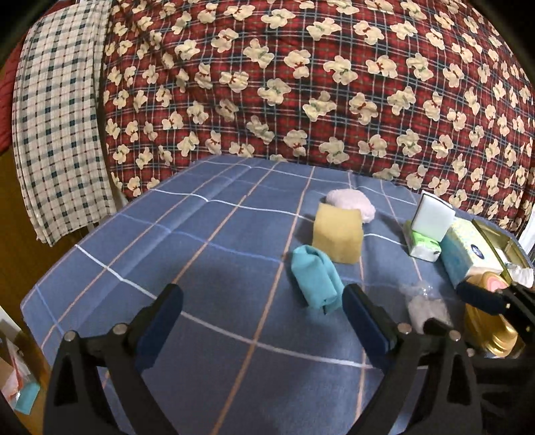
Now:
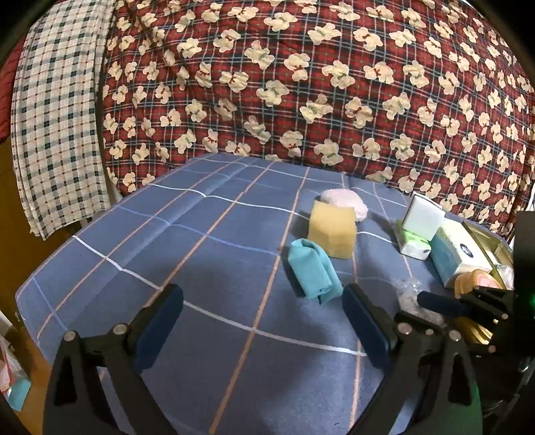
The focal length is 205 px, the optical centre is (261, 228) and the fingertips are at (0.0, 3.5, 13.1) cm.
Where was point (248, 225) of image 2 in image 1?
[251, 231]
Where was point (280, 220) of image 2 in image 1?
[284, 224]
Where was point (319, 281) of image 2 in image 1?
[323, 291]
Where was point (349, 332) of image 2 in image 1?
[354, 343]
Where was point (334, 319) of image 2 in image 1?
[338, 331]
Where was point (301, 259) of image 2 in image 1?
[305, 267]
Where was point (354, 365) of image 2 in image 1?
[358, 378]
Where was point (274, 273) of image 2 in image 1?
[276, 282]
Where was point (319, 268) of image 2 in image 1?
[323, 276]
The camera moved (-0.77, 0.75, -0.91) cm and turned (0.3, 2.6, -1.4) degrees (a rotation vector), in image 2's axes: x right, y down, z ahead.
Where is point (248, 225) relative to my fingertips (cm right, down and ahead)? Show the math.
In image 1: (251, 231)
Lens distortion: small
Corrected for the turn = (251, 231) rotated by (-0.3, -2.6, 1.4) degrees = (242, 232)
Disparity in y = 232 - 225 = 7 px, too small to triangulate
Depth by eye ≈ 26.3 cm
Right of the camera = (x - centre x) · depth / focal length = (248 - 261) · 26.3 / 205 = -1.7 cm
Down from the camera = (y - centre y) · depth / focal length = (225 - 228) · 26.3 / 205 = -0.4 cm
From the fingertips = (right, down, depth) - fingertips = (-1.7, -0.4, 26.3) - (0.0, 3.5, 13.1) = (-1.7, -3.9, 13.2) cm
Would closing now pinch that exact spot? no
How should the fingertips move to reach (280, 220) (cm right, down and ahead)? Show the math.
In image 1: (284, 224)
Lens distortion: small
Corrected for the turn = (284, 224) rotated by (-0.3, -2.6, 1.4) degrees = (275, 226)
Disparity in y = 226 - 220 = 6 px, too small to triangulate
Depth by eye ≈ 27.8 cm
Right of the camera = (x - centre x) · depth / focal length = (280 - 261) · 27.8 / 205 = 2.6 cm
Down from the camera = (y - centre y) · depth / focal length = (220 - 228) · 27.8 / 205 = -1.1 cm
From the fingertips = (right, down, depth) - fingertips = (2.6, -1.1, 27.8) - (0.0, 3.5, 13.1) = (2.6, -4.6, 14.7) cm
Would closing now pinch that exact spot? no
